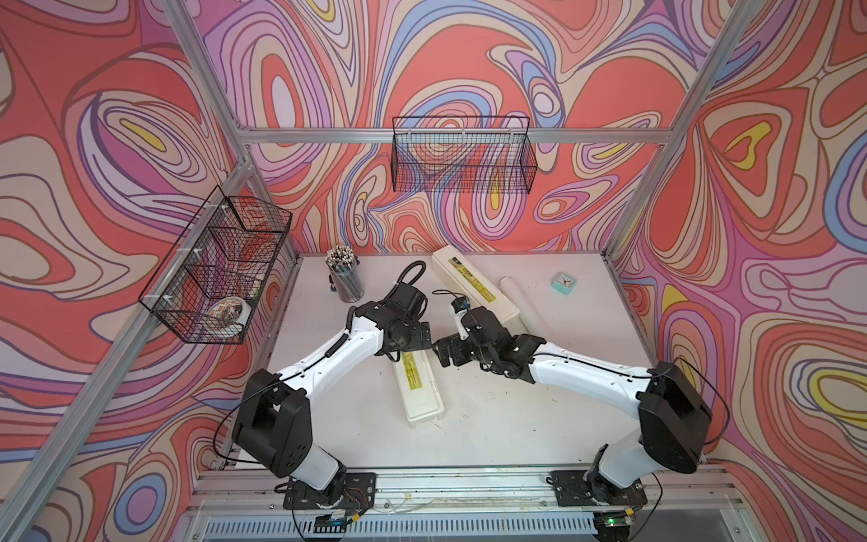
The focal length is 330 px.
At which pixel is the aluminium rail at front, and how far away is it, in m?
(217, 494), 0.762 m
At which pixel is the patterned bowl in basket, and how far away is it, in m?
(236, 309), 0.740 m
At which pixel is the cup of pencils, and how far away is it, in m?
(343, 262), 0.956 m
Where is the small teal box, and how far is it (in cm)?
(563, 283), 111.2 cm
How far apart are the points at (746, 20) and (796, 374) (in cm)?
73.6
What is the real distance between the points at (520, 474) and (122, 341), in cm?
84.9
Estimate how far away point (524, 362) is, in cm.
58.2
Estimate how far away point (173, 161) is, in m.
0.706
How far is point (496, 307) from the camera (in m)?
0.976
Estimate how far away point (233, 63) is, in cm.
78.7
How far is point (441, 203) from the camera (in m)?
1.113
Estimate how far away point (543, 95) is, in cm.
86.2
